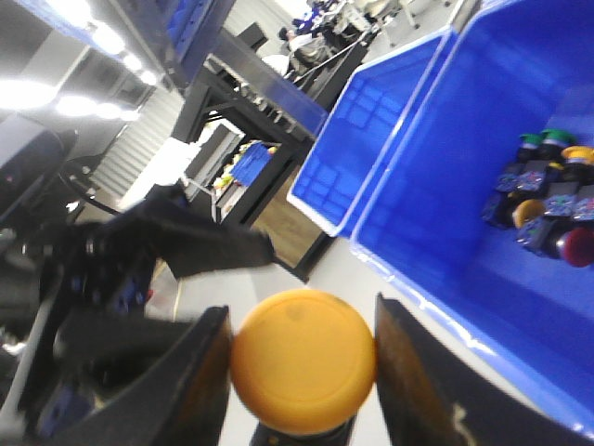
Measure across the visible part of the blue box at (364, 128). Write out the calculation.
Physical size ~ 33.6 cm
Edges: (314, 221), (411, 44)
Size in the image = sqrt((411 - 314)**2 + (221 - 44)**2) = 202 px
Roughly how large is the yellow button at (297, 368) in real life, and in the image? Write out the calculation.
Physical size ~ 3.3 cm
Edges: (253, 413), (355, 311)
Size in the image = sqrt((355 - 253)**2 + (413 - 311)**2) = 144 px
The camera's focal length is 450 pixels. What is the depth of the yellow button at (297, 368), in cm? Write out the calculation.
Distance from the camera = focal length * physical size / size in the image = 450 * 3.3 / 144 = 10.3 cm
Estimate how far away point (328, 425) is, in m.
0.10
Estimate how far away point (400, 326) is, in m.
0.10
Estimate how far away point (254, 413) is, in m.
0.10
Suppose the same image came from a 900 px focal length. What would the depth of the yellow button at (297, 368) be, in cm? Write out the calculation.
Distance from the camera = focal length * physical size / size in the image = 900 * 3.3 / 144 = 20.6 cm
